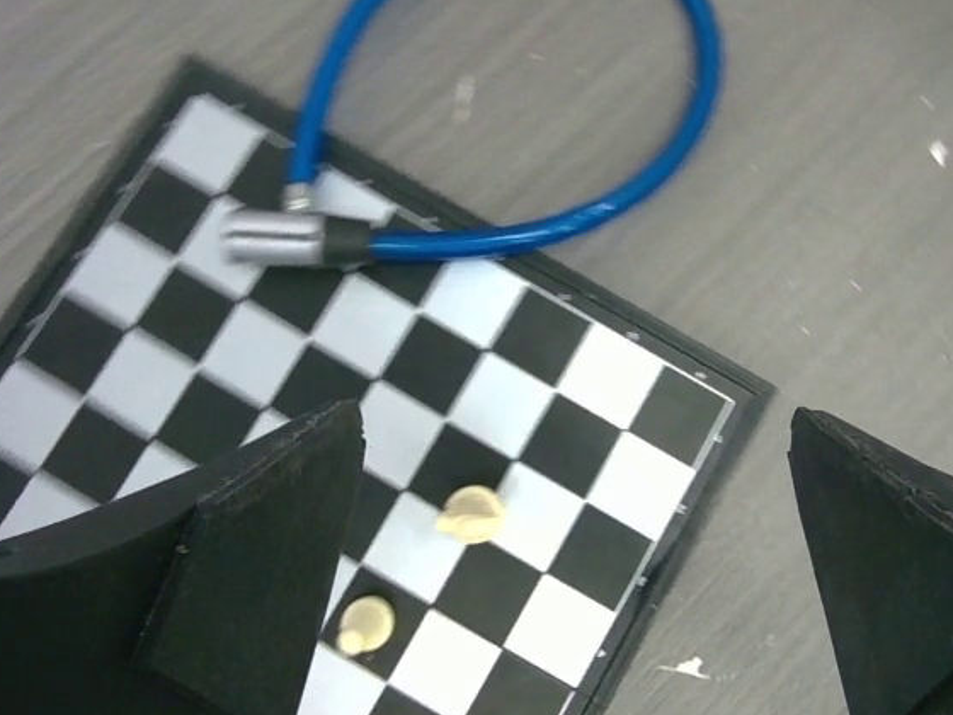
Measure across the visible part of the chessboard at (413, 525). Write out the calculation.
Actual span ≈ 31.2 cm
Endpoints: (19, 301), (632, 650)
Span in pixels = √((632 − 19)² + (650 − 301)²) = 705 px
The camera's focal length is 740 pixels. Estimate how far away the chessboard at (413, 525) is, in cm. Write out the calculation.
Depth = focal length × actual span / span in pixels = 740 × 31.2 / 705 = 32.7 cm
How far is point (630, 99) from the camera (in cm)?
37.0
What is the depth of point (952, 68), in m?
0.379
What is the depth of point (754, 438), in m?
0.351
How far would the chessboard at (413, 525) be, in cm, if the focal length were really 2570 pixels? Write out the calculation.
Depth = focal length × actual span / span in pixels = 2570 × 31.2 / 705 = 113.7 cm
